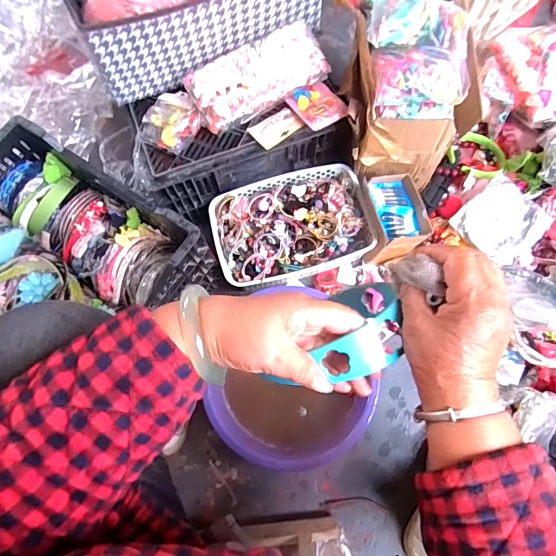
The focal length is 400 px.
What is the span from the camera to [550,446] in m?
0.633

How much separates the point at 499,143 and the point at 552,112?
0.363ft

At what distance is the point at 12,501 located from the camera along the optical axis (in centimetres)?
24.1

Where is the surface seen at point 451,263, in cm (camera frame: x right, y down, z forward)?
(12.1, -1.0, 28.0)

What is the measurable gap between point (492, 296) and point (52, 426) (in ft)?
0.973

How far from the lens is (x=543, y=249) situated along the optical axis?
32.12 inches

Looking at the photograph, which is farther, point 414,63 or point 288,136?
point 288,136

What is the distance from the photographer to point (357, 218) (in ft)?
2.510

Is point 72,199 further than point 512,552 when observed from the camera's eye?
Yes

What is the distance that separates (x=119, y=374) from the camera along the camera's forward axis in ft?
0.867

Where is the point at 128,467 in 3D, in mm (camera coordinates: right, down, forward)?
(-103, 131, 278)

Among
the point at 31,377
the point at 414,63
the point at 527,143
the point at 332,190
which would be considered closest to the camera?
the point at 31,377

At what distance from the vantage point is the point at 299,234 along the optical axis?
0.751 metres

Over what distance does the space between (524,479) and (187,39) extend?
27.57 inches

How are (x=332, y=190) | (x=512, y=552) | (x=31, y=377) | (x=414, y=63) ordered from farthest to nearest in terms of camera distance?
(x=332, y=190)
(x=414, y=63)
(x=31, y=377)
(x=512, y=552)

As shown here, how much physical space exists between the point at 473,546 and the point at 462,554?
1.2cm

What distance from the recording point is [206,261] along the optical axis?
709mm

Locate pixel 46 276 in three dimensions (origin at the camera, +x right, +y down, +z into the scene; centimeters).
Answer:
(-38.5, -0.2, 67.0)

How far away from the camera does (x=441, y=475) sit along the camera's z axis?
0.268m

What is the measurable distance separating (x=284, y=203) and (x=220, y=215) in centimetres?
12.5

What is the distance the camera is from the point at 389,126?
64.8 cm

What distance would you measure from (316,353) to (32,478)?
0.646 ft

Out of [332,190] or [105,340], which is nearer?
[105,340]
